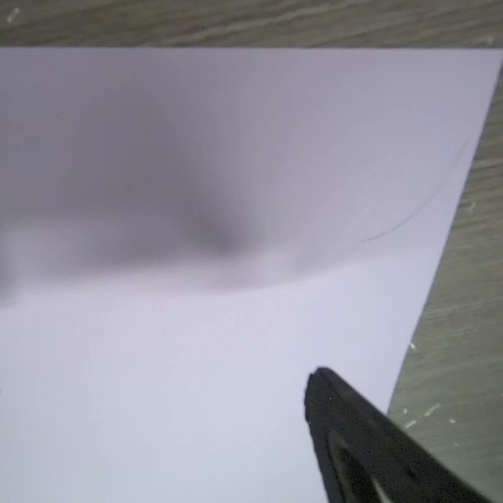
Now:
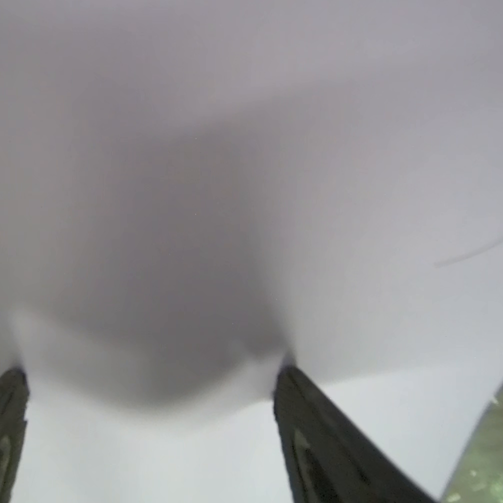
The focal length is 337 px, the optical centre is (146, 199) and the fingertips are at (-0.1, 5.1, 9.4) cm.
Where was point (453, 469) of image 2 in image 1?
[389, 407]
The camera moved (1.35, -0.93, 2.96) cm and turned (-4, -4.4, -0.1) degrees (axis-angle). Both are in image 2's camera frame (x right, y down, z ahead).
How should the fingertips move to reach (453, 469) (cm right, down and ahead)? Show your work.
Match in image 1: (389, 407)
Lens distortion: small
With the camera's turn undone = (389, 407) rotated by (4, 4.4, 0.1) degrees = (419, 387)
Disparity in y = 387 - 469 = -82 px
Pixels from centre = 387 - 199 = 188 px
Depth = (focal length · move down - pixels from centre · move ahead) / disparity = (337 · (-0.93) - 188 · 2.96) / (-82) = (-313.41 - 556.48) / (-82) = -869.89 / (-82) = 10.6 cm
Right of the camera ≈ 9.7 cm
Down from the camera ≈ 8.0 cm
Offset = (right, down, depth) - fingertips = (9.7, 8.0, 10.6) - (-0.1, 5.1, 9.4) = (9.8, 2.9, 1.2) cm
Between the fingers? no
